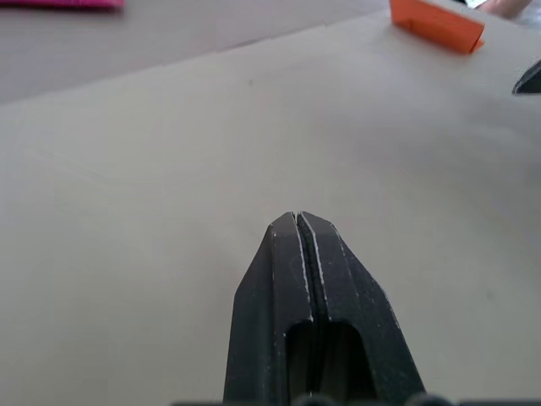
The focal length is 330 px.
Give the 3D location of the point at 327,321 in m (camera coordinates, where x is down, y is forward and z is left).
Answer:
(0.021, 0.058, -0.010)

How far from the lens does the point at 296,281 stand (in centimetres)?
6.4

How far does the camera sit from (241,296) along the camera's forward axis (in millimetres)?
67

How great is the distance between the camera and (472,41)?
41.3cm

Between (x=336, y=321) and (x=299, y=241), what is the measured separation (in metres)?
0.020

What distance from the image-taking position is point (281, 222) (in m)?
0.083

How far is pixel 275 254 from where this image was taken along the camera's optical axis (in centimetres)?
7.0

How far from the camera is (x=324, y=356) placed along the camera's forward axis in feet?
0.202

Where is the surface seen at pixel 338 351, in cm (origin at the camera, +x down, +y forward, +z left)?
(2.7, 6.0, -1.2)

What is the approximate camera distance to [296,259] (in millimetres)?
68

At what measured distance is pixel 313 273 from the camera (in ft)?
0.216

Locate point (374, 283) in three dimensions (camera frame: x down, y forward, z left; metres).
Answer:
(0.016, 0.065, -0.020)

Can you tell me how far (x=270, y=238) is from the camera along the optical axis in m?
0.076

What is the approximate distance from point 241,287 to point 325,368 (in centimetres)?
2.3
